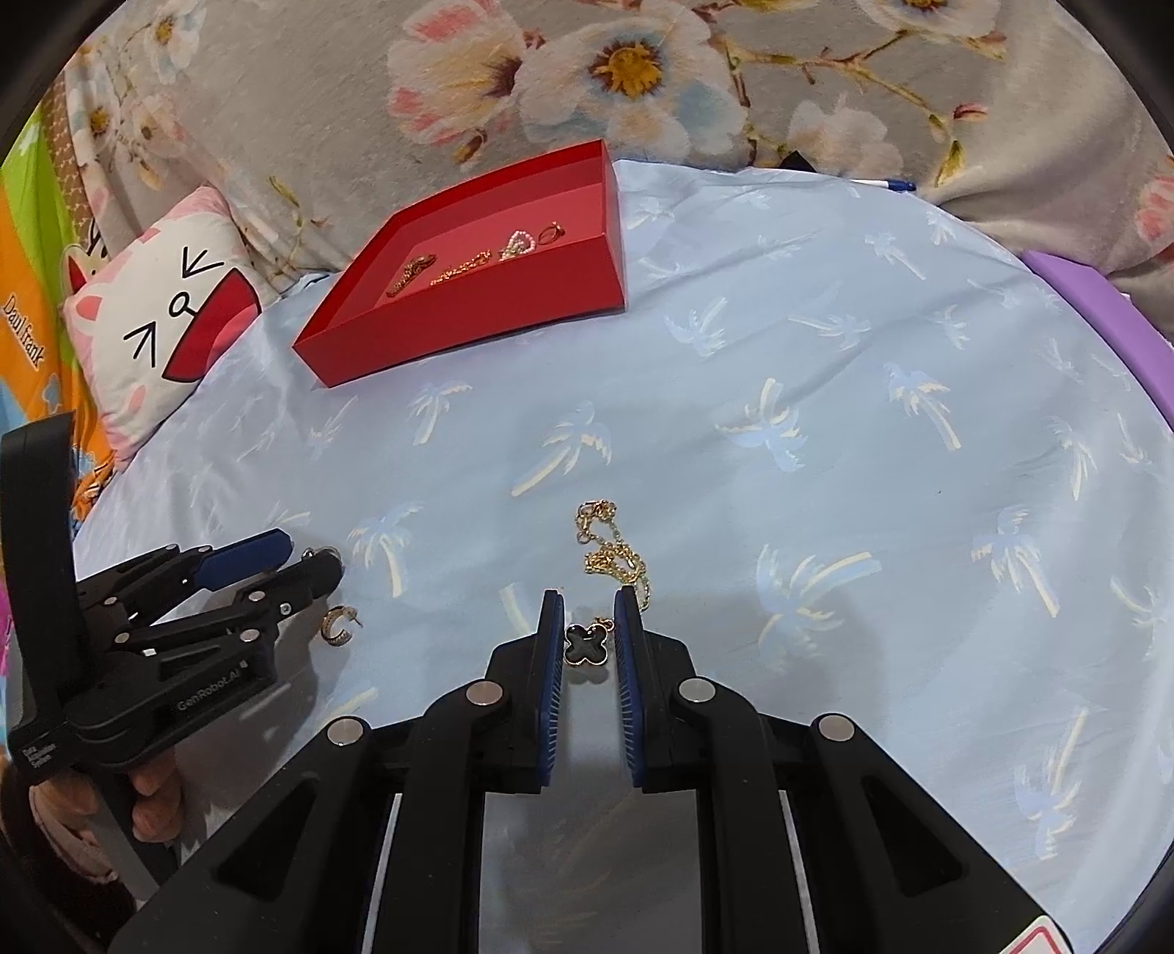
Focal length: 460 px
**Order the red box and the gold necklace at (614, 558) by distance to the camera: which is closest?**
The gold necklace.

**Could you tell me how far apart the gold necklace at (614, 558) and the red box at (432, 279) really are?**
~33.0 centimetres

